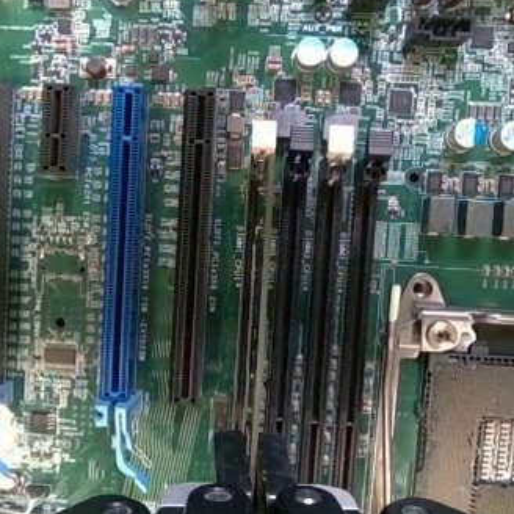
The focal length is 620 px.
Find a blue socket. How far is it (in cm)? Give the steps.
Pixel: (119, 240)
Endpoints: (121, 86), (121, 472)
Size in the image = 472 - 86 = 386 px
Real size ≈ 10.8 cm
Distance from the camera = focal length * real size / size in the image = 620 * 10.8 / 386 = 17.3 cm
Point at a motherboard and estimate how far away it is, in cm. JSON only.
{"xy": [77, 287], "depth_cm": 18.6}
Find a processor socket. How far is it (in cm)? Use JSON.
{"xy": [506, 434], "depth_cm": 18.1}
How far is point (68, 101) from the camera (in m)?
0.17
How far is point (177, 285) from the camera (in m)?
0.18
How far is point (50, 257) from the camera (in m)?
0.18
